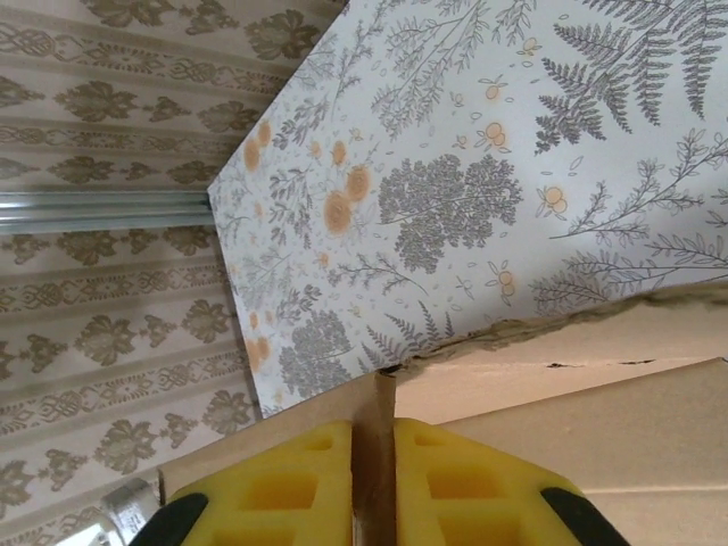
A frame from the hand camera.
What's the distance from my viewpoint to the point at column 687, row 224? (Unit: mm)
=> About 214 millimeters
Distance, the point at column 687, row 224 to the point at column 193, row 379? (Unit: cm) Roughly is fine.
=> About 62 centimeters
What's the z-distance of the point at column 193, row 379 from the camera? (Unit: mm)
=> About 642 millimeters
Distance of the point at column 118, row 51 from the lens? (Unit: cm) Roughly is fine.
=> About 38 centimeters
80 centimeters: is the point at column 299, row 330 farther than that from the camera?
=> No
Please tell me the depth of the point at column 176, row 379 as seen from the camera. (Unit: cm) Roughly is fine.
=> About 63 centimeters
